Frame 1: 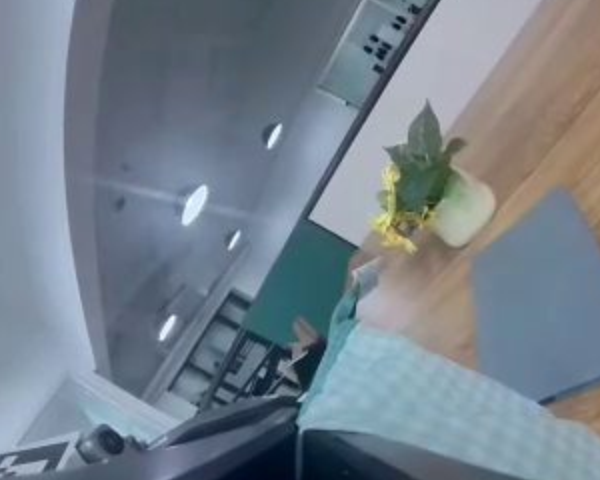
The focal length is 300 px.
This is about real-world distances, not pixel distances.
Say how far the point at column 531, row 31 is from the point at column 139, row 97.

11.7 feet

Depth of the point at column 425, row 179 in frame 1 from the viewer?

1.2 feet

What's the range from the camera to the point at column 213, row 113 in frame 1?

13.6 feet

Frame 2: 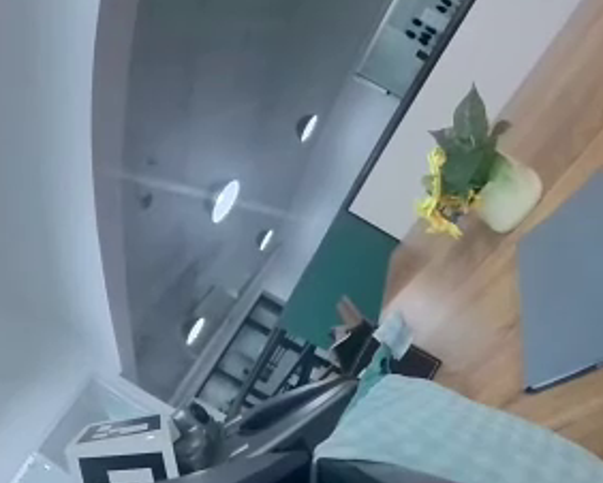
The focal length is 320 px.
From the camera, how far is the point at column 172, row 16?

9.4 feet

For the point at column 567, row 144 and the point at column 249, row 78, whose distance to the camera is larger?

the point at column 249, row 78

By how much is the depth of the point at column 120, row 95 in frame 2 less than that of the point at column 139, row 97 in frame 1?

5.3 feet

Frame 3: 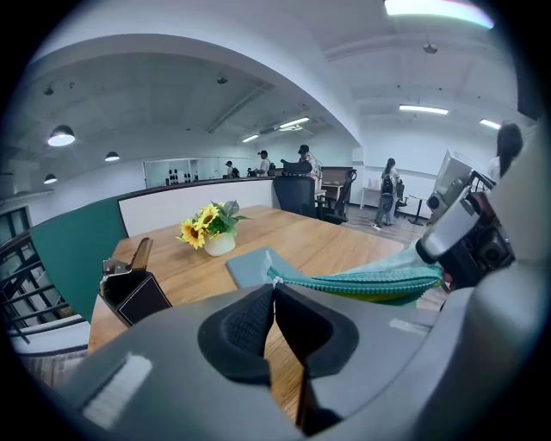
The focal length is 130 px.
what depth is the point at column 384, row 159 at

10.4 feet

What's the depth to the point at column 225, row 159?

18.4 feet

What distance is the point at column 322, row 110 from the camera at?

6.4 feet

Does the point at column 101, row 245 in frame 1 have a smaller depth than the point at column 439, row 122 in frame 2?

no

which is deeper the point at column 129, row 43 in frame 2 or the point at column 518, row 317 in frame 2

the point at column 129, row 43 in frame 2

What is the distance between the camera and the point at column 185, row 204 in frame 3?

2.2 feet

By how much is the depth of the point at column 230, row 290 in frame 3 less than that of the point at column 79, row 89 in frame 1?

2.9 feet

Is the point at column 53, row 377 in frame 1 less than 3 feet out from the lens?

no

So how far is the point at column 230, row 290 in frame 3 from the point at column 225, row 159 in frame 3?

21.4 feet

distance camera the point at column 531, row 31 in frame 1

1.7 feet

